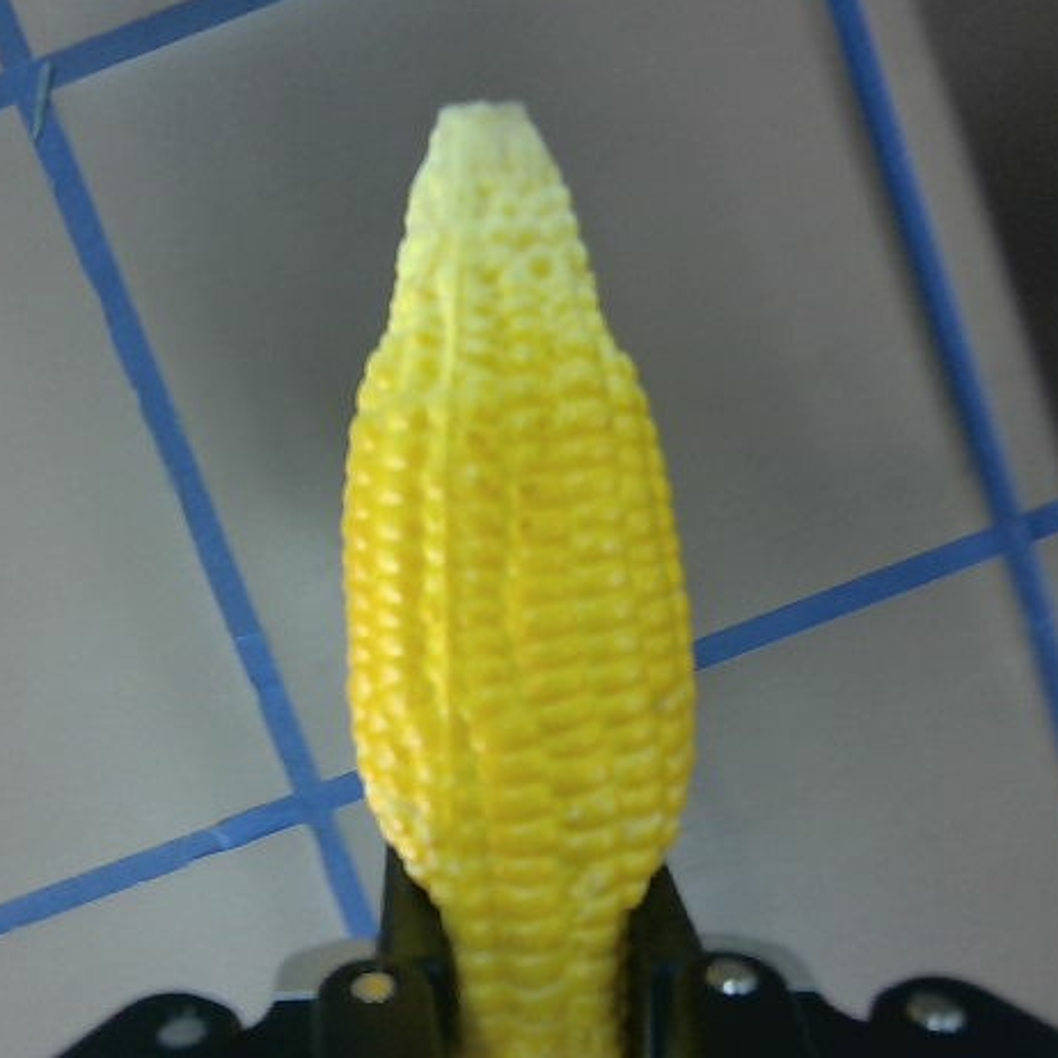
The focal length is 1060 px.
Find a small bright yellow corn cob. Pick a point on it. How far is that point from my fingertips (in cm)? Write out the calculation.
Where the fingertips would meet: pixel (519, 893), depth: about 16.0 cm
Small bright yellow corn cob: pixel (518, 617), depth: about 12.5 cm
Ahead = object depth - fingertip depth = 12.5 - 16.0 = -3.5 cm
Right of the fingertips: about -0.3 cm
Down from the fingertips: about -4.5 cm
Distance = sqrt(ahead^2 + right^2 + down^2) = sqrt((-3.5)^2 + (-0.3)^2 + (-4.5)^2) = 5.7 cm
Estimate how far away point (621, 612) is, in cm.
12.8
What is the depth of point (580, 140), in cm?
32.6
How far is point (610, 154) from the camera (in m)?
0.327
